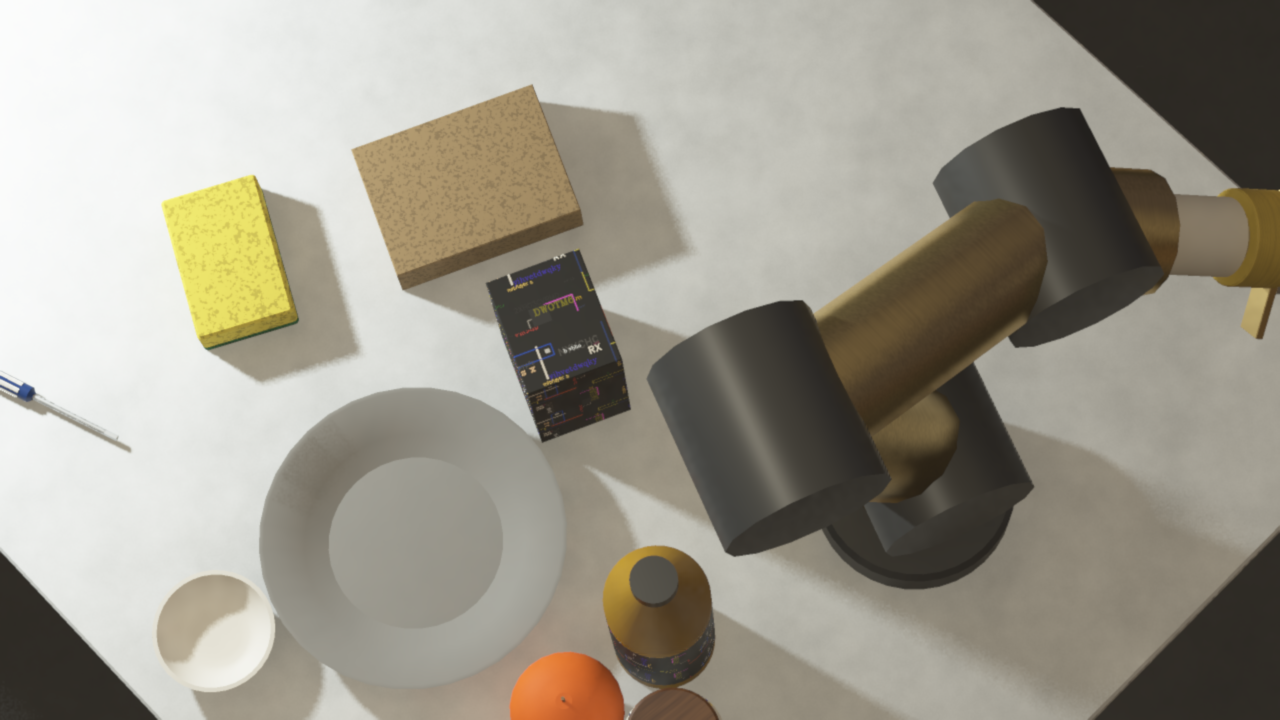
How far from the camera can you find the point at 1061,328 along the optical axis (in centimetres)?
187.4

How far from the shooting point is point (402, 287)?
212.0 centimetres

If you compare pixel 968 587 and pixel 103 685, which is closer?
pixel 968 587

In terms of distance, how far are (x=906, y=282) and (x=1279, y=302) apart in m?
0.44

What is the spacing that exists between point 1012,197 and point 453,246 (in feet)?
1.47

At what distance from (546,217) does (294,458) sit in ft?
0.79

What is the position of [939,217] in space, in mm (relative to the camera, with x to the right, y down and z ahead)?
(209, -100, 2126)

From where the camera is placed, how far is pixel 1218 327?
6.875 ft

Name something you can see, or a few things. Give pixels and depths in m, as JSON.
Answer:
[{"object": "box", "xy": [467, 187], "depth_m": 2.110}]

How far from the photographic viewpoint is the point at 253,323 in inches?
82.52

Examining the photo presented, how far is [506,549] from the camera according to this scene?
6.785 ft

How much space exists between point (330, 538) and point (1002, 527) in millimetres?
456

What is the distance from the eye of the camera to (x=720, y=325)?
5.580ft

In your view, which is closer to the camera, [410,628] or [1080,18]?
[410,628]

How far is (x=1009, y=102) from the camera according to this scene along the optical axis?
7.044 feet

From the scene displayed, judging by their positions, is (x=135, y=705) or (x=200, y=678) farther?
(x=135, y=705)

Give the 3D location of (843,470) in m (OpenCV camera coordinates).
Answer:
(0.112, 0.061, 1.681)

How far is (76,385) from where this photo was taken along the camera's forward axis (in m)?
2.12
